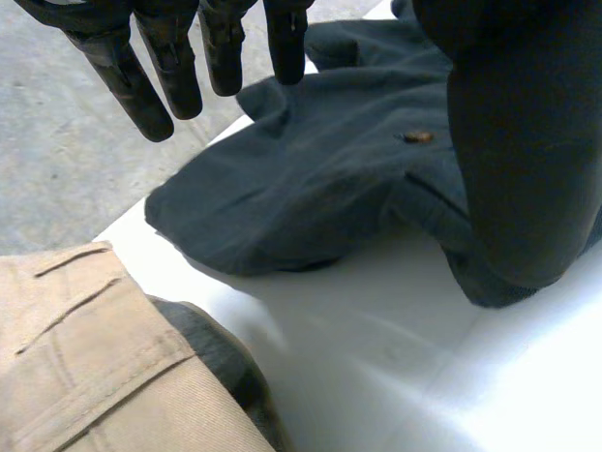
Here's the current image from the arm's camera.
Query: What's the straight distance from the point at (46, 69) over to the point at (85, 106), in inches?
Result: Close to 2.4 in.
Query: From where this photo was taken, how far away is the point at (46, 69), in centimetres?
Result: Looks like 49.2 cm.
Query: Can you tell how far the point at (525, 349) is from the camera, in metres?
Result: The depth is 0.158 m.
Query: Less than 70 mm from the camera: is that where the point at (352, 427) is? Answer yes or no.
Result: no
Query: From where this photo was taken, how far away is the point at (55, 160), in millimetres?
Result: Roughly 516 mm from the viewpoint.
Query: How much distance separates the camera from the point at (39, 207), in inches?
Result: 20.3 in.
